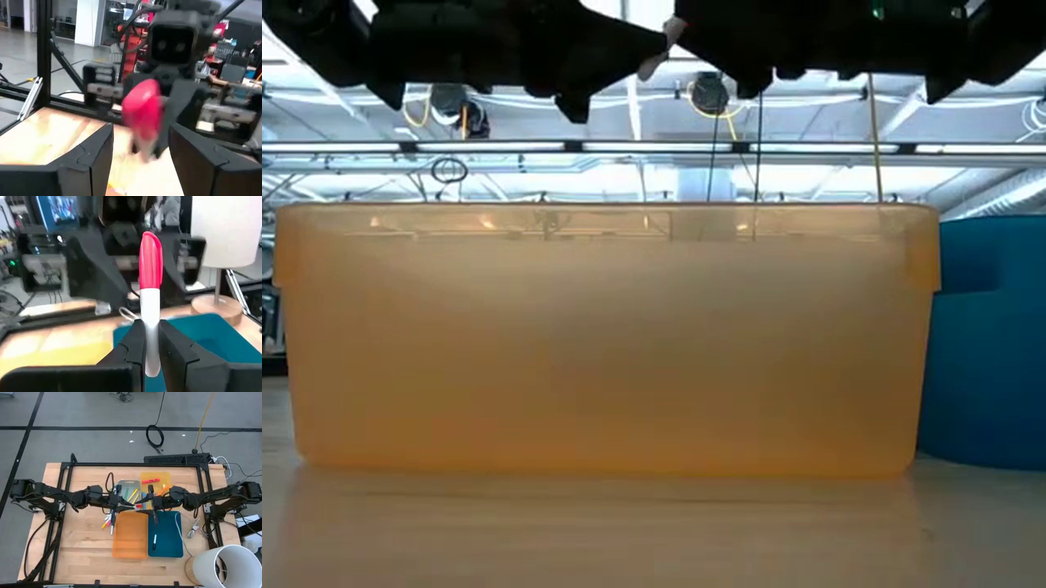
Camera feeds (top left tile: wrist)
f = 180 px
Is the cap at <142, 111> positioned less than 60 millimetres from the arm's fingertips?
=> yes
